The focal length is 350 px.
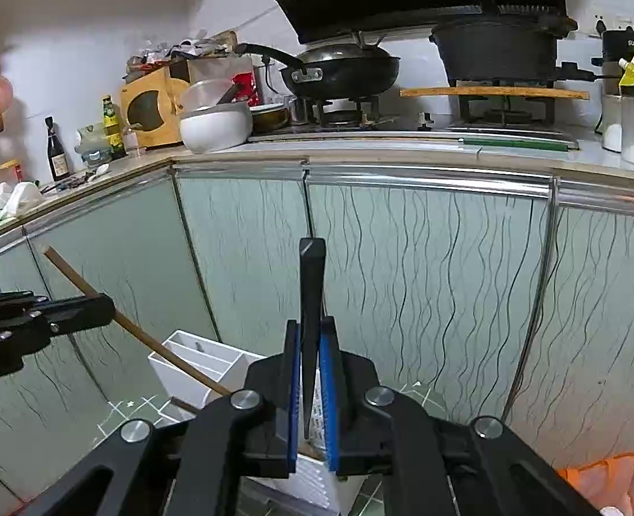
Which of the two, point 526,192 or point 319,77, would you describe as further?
point 319,77

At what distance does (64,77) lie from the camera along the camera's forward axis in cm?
96.4

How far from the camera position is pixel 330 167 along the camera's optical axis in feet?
2.060

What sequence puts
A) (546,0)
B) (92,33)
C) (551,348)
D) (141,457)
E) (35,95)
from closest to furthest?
1. (141,457)
2. (551,348)
3. (546,0)
4. (35,95)
5. (92,33)

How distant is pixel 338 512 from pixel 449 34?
851 mm

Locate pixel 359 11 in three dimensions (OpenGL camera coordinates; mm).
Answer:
(141, 764, -897)

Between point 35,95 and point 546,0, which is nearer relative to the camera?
point 546,0

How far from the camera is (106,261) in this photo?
0.783m

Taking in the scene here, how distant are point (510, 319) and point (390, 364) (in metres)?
0.300

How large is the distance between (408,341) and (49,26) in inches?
63.89

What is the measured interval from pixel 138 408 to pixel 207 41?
114.2 cm

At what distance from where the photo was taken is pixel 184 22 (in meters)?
1.331

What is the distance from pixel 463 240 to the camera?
53.9 centimetres

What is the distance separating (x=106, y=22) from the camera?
1.027 meters

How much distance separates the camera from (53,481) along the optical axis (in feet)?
2.102

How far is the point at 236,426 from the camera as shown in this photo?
7.1cm

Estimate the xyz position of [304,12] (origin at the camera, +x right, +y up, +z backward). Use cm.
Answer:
(-3.4, 80.7, -95.7)

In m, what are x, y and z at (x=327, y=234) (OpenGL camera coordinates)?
(0.022, 0.046, -0.699)

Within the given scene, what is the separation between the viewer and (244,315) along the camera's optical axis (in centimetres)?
100.2

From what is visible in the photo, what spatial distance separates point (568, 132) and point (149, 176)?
1023mm

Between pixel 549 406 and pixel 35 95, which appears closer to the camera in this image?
pixel 549 406

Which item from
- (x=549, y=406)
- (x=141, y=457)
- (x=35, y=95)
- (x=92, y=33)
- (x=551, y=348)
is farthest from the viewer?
(x=92, y=33)

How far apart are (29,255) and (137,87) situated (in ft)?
2.670
